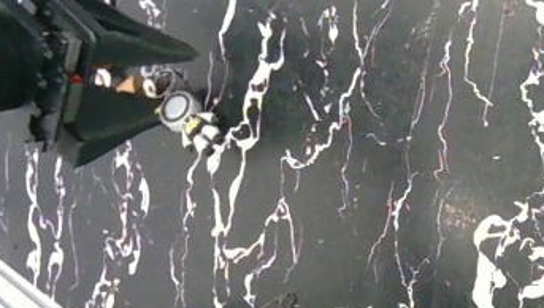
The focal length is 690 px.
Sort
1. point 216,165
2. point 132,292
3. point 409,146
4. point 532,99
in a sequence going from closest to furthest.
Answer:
point 532,99
point 409,146
point 216,165
point 132,292

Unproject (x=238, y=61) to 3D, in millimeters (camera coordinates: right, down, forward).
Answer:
(-18, -58, 463)

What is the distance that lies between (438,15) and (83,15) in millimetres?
201

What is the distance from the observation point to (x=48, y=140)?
0.441 meters

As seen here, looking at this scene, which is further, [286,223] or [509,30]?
[286,223]

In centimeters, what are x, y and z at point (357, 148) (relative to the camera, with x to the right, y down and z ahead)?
(4.9, -0.3, 38.9)

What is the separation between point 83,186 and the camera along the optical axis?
2.003 feet

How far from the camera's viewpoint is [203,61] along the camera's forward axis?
489 mm

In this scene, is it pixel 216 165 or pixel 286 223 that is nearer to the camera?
pixel 286 223

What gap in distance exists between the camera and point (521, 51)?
31.3 cm

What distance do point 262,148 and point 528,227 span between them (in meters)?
0.191

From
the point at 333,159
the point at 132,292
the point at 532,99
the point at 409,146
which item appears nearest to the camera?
the point at 532,99

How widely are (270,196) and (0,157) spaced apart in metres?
0.375

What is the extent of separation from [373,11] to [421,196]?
4.08 inches

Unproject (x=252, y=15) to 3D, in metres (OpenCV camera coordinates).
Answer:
(-0.009, -0.086, 0.451)

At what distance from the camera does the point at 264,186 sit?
1.466ft

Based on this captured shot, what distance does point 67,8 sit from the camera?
1.386 feet

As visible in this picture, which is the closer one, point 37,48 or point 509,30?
point 509,30

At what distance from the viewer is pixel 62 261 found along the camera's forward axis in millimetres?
643

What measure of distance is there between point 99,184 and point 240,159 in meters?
0.175

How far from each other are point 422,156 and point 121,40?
7.33 inches

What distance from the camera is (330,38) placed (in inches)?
15.86

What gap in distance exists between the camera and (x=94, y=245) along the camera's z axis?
0.603 m
